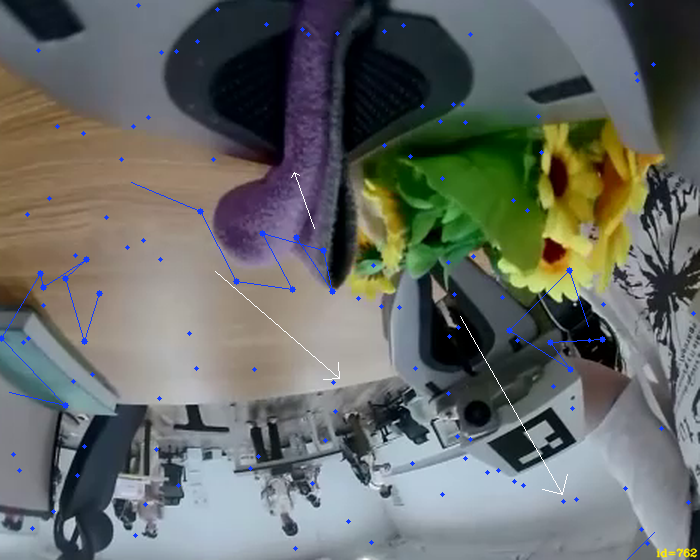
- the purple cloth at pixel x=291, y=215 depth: 8.7 centimetres.
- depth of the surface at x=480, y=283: 11.4 centimetres.
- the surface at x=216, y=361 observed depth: 27.0 centimetres.
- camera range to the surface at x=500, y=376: 13.6 centimetres.
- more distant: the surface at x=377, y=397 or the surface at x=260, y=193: The surface at x=377, y=397.
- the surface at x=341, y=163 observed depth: 8.5 centimetres.
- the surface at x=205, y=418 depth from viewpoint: 230.3 centimetres.
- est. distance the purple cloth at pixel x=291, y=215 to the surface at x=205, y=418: 339.6 centimetres.
